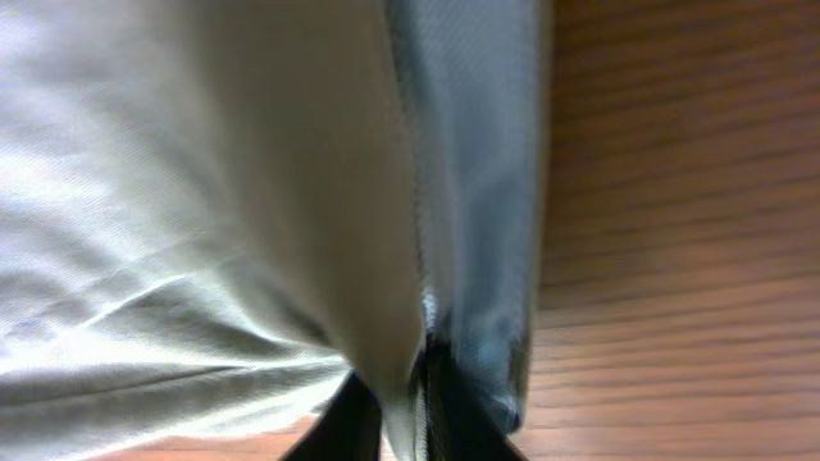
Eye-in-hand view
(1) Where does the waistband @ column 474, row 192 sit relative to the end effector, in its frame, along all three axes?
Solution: The end effector reaches the waistband @ column 474, row 192 with its fingertips after moving 13 mm to the right, 45 mm up and 1 mm forward.
